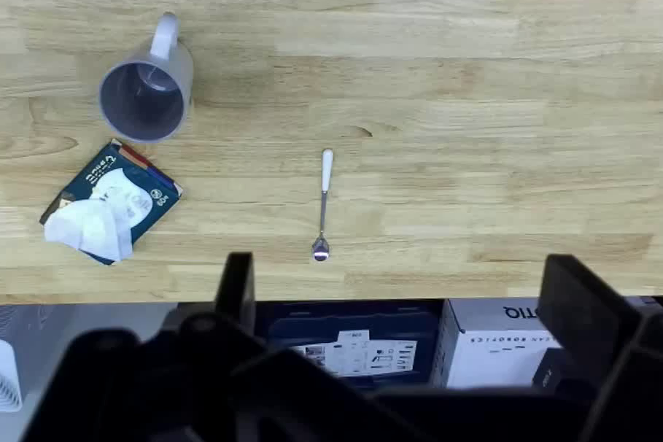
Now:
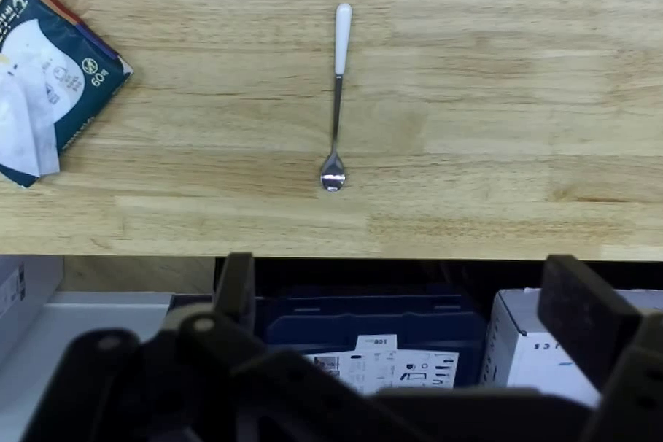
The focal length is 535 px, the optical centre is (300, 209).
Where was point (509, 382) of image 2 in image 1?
[453, 364]
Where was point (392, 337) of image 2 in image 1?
[366, 331]
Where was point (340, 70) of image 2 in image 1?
[325, 186]
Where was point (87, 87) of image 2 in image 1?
[154, 206]
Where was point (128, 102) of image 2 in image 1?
[179, 208]
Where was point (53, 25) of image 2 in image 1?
[132, 170]
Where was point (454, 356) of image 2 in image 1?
[413, 343]
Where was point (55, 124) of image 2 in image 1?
[131, 228]
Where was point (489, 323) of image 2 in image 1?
[440, 319]
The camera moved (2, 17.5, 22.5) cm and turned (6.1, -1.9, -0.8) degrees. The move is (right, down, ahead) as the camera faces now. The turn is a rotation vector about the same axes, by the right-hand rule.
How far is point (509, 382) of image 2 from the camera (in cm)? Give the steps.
Same point in image 1: (453, 364)
Lens distortion: small
Corrected for the turn = (453, 364) rotated by (-6.1, 1.9, 0.8) degrees = (476, 432)
Parallax in y = 432 − 382 = 50 px
Pixels from centre = 432 − 209 = 223 px
Depth = (focal length × move down − pixels from centre × move ahead) / parallax = (535 × 17.5 − 223 × 22.5) / 50 = (9362.5 − 5017.5) / 50 = 4345 / 50 = 86.9 cm
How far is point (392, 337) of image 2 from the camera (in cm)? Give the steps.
Same point in image 1: (366, 331)
Lens distortion: small
Corrected for the turn = (366, 331) rotated by (-6.1, 1.9, 0.8) degrees = (384, 394)
Parallax in y = 394 − 337 = 57 px
Pixels from centre = 394 − 209 = 185 px
Depth = (focal length × move down − pixels from centre × move ahead) / parallax = (535 × 17.5 − 185 × 22.5) / 57 = (9362.5 − 4162.5) / 57 = 5200 / 57 = 91.2 cm
